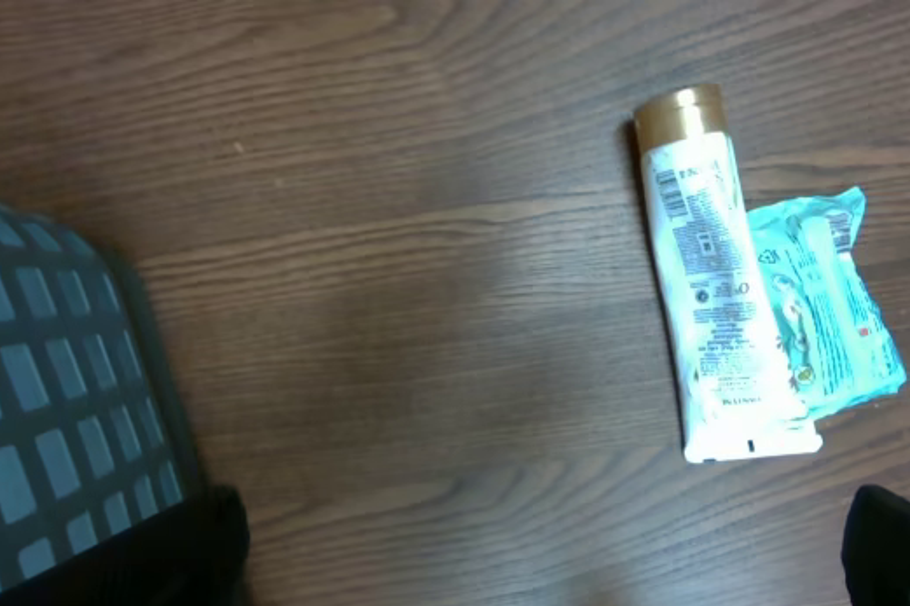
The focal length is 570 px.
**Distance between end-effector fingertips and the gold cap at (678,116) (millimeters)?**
About 254 millimeters from the gold cap at (678,116).

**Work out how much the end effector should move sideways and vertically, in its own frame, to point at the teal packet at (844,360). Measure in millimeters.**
Move the gripper 175 millimeters to the right and 91 millimeters down.

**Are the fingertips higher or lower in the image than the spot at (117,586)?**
In the image, the fingertips appear higher than the spot at (117,586).

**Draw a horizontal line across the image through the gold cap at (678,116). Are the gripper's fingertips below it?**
Yes.

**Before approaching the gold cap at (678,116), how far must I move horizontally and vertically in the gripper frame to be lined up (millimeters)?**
To center the gold cap at (678,116) on the tool axis, the gripper moves 75 millimeters to the right and 36 millimeters up.

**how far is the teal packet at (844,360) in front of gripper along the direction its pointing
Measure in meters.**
Around 0.205 meters forward.

